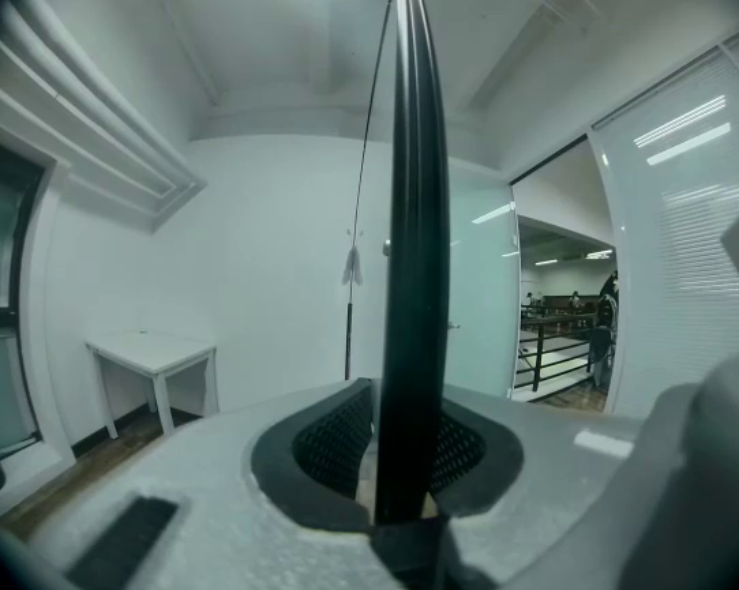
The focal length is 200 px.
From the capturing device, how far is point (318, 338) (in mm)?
1467

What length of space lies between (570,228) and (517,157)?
1.31m

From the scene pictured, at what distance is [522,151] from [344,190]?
5.700 ft

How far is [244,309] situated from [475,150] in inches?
104.20

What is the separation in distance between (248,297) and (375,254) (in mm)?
998

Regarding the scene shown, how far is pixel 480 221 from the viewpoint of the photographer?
155.0 centimetres

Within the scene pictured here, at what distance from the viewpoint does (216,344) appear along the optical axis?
1401mm

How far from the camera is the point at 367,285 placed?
1.49 metres

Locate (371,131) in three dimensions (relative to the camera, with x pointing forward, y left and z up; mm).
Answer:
(1581, 0, 1513)

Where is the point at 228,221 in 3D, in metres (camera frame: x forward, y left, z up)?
(1.408, 1.125, 0.564)

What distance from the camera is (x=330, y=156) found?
1467 mm

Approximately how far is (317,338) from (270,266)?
0.63m

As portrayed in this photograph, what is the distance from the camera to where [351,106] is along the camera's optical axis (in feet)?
5.20

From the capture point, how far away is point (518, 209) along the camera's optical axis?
1.76 meters

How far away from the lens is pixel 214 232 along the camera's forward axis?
1399mm

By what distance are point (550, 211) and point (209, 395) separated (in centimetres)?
391.4

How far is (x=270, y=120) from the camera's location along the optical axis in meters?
1.50

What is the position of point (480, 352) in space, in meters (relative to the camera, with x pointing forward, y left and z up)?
(1.547, -0.911, -0.487)
